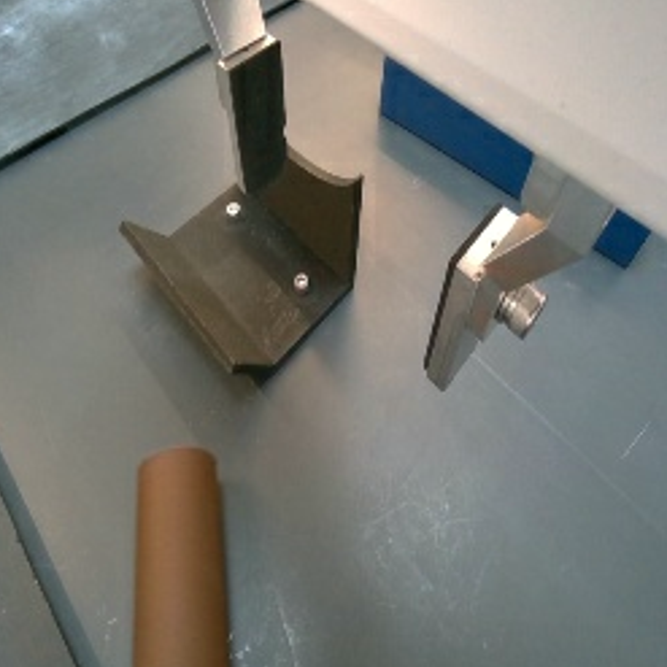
Operator: Who's closer to the camera, the fixture @ x=257, y=260 or the surface at x=392, y=646?
[A] the fixture @ x=257, y=260 [B] the surface at x=392, y=646
Robot: [B]
Operator: Tell me how far into the scene the board @ x=500, y=166 sits, measured from the camera.
[A] 34 cm [B] 17 cm
Robot: [A]
Operator: I need to know which of the surface at x=627, y=336 and the surface at x=633, y=565 is farther from the camera.
[A] the surface at x=627, y=336 [B] the surface at x=633, y=565
Robot: [A]
Operator: Checking: how far is the surface at x=311, y=549 from my camera right now?
[A] 23 cm [B] 33 cm [C] 47 cm [D] 16 cm
Robot: [A]
Operator: Tell me if the surface at x=279, y=506 is nearer to the camera than 37 cm.
[A] Yes [B] No
Robot: [A]
Operator: Q: distance between the fixture @ x=257, y=260 and the board @ x=500, y=166?
[A] 3 cm [B] 11 cm [C] 21 cm [D] 6 cm
Robot: [C]
